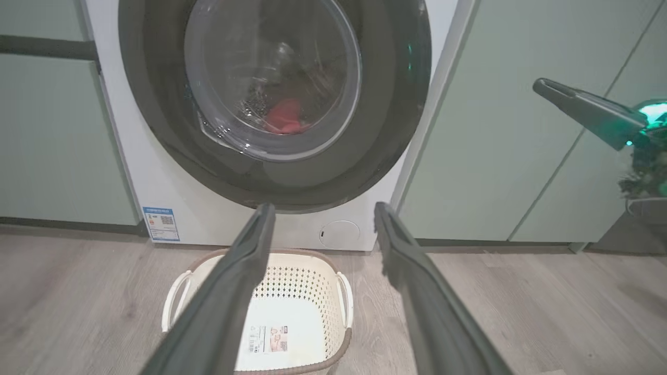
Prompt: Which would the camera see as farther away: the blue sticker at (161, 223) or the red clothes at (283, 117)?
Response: blue sticker

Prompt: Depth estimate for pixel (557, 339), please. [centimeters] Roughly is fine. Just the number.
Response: 63

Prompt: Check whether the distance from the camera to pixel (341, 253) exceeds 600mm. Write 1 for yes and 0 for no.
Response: 1

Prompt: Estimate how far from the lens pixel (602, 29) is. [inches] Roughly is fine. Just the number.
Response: 19

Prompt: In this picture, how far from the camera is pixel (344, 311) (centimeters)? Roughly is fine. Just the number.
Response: 46

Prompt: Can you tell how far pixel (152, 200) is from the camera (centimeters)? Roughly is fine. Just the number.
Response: 59

